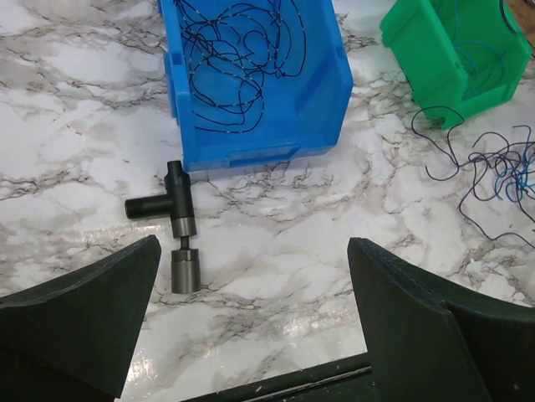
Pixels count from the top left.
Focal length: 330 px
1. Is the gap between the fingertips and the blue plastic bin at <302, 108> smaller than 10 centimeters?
No.
